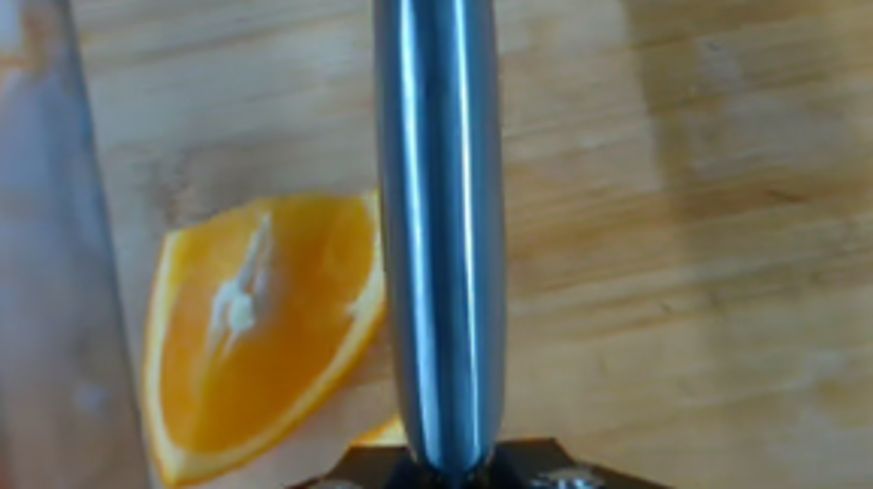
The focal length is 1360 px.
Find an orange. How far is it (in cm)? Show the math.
Location: (267, 291)
Endpoints: (250, 203), (273, 443)
Apparent size = √((273 - 250)² + (443 - 203)²) = 241 px
Real size ≈ 5.2 cm
Depth = focal length · real size / apparent size = 1360 · 5.2 / 241 = 29.3 cm
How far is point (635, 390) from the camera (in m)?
0.301
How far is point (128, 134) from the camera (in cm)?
31.1
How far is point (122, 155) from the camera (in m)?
0.311
